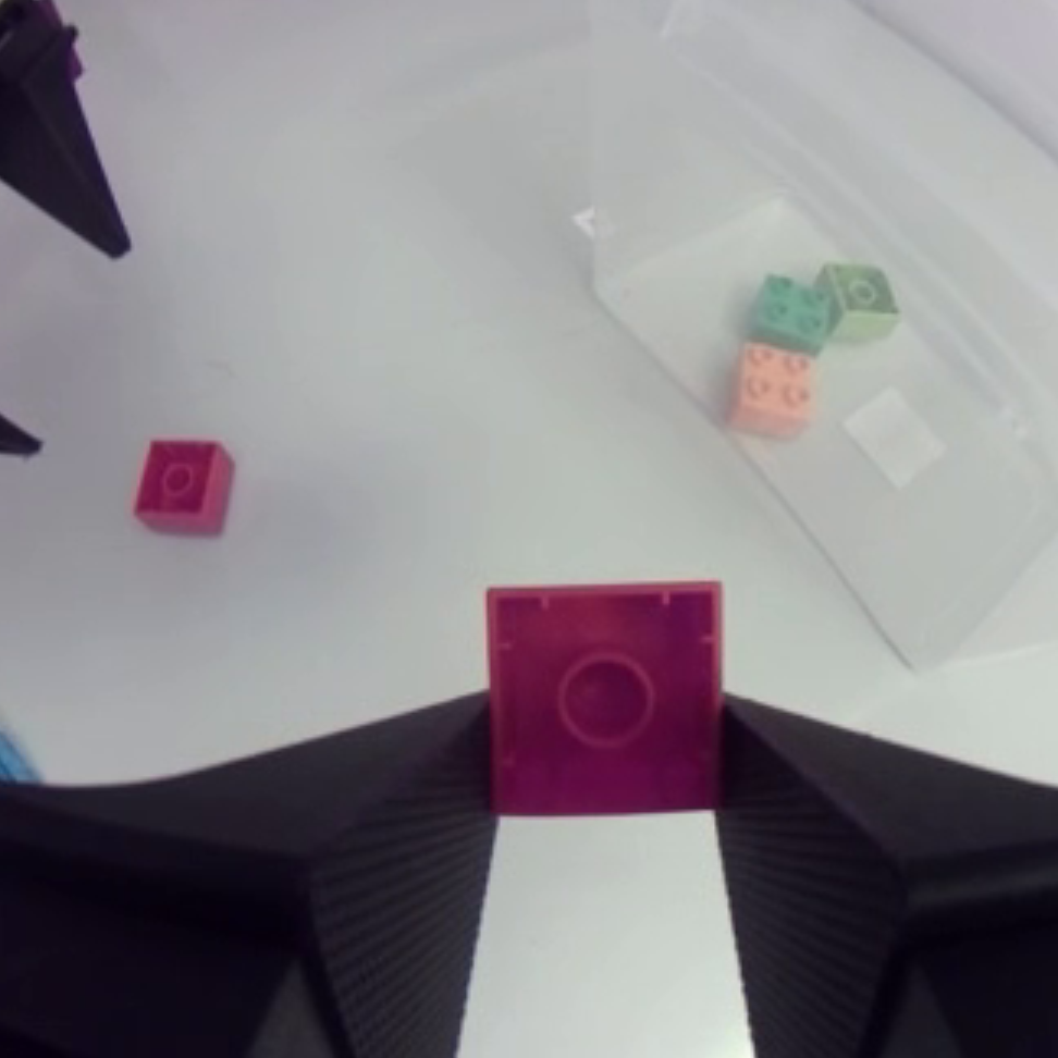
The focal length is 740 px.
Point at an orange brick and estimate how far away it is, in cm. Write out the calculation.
Location: (775, 386)
Edge pixels: (764, 437), (782, 350)
Size in pixels = sqrt((782 - 764)^2 + (437 - 350)^2) = 89 px
True size ≈ 3.7 cm
Distance from the camera = focal length * true size / size in pixels = 740 * 3.7 / 89 = 30.8 cm
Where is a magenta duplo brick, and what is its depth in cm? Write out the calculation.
Location: (605, 697)
Edge pixels: (492, 702), (724, 696)
Size in pixels = sqrt((724 - 492)^2 + (702 - 696)^2) = 232 px
True size ≈ 3.1 cm
Distance from the camera = focal length * true size / size in pixels = 740 * 3.1 / 232 = 9.9 cm
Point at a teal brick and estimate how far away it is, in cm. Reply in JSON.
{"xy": [791, 308], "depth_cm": 31.3}
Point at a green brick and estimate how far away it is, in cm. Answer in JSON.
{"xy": [860, 298], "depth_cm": 32.1}
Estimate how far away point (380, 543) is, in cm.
26.9
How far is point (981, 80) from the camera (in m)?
0.472
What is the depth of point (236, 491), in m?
0.268
